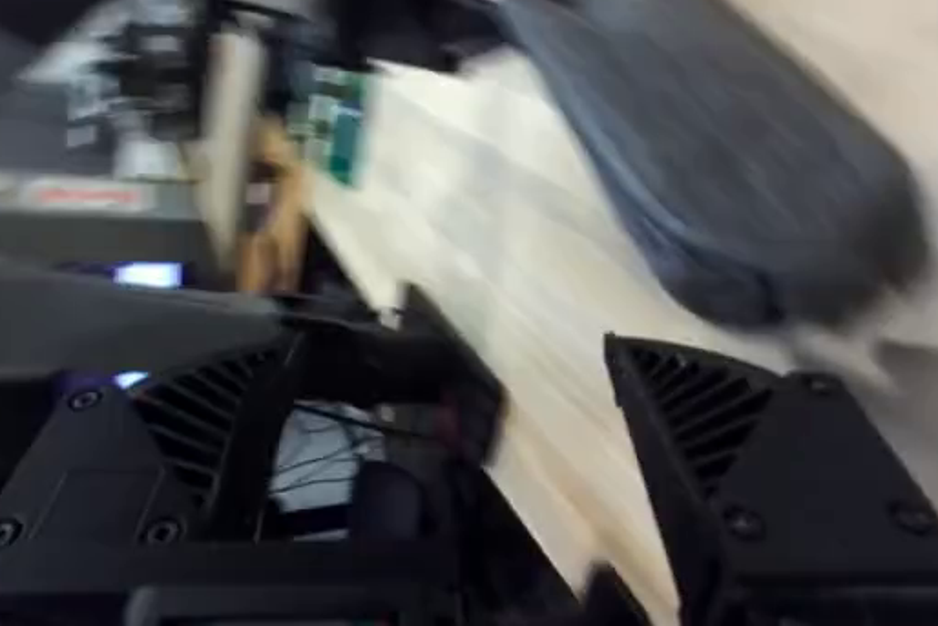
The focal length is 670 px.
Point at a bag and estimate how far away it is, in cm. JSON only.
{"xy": [714, 170], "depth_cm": 22.9}
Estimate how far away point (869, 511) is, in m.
0.108
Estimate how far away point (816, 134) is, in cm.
22.5
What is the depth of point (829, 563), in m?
0.100
